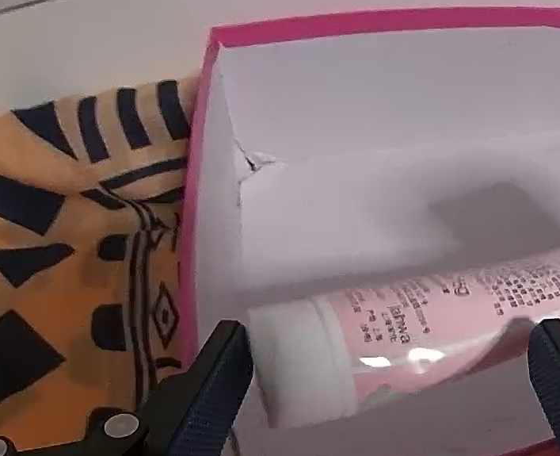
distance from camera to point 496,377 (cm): 20.1
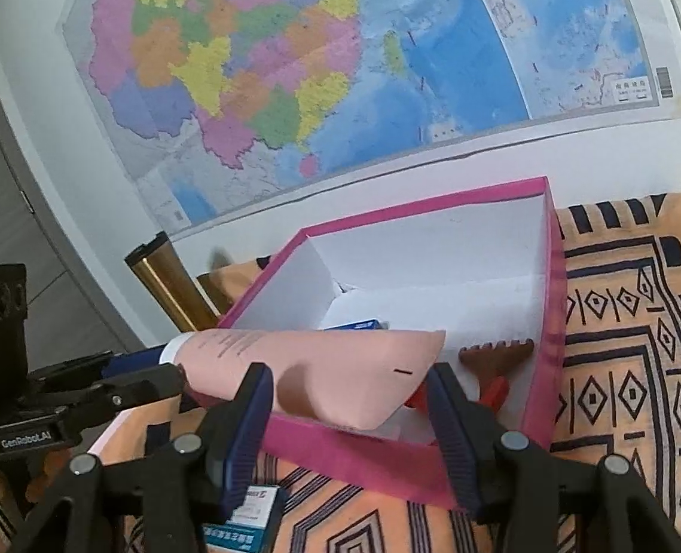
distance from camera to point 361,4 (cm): 28.8
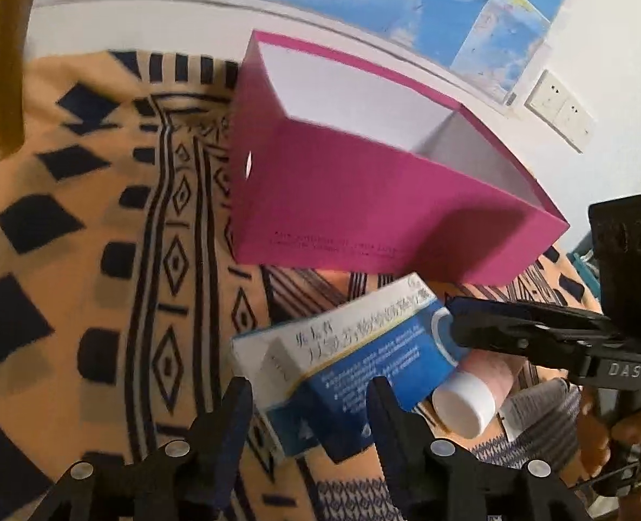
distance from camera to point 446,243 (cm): 24.0
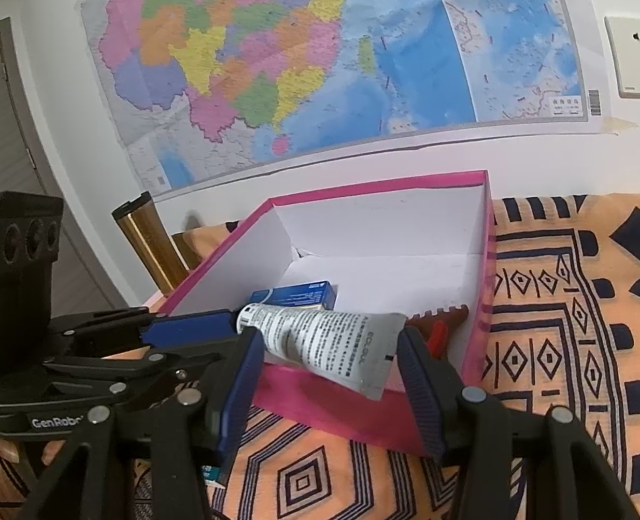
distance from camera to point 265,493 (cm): 20.3
